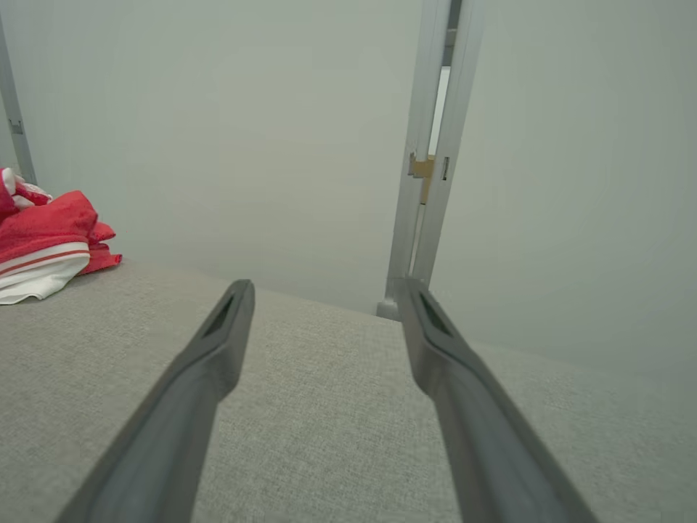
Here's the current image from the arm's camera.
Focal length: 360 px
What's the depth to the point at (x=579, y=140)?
About 50.4 cm.
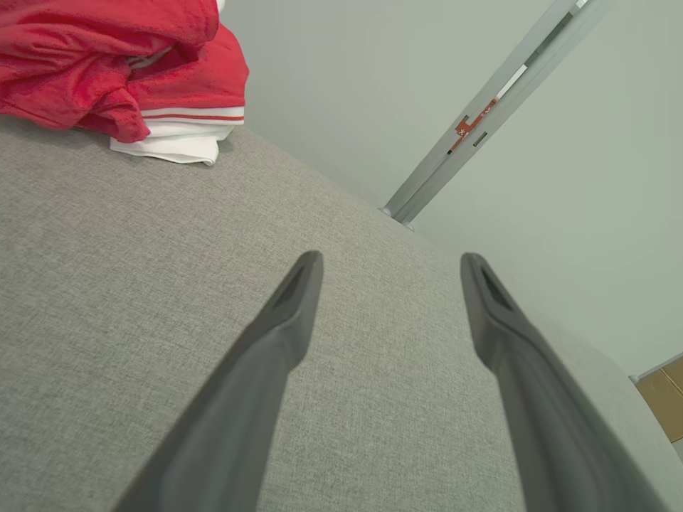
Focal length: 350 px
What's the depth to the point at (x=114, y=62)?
About 25.2 cm.
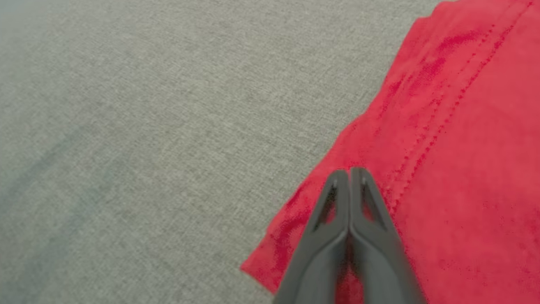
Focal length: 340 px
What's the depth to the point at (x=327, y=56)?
About 18.6 cm.
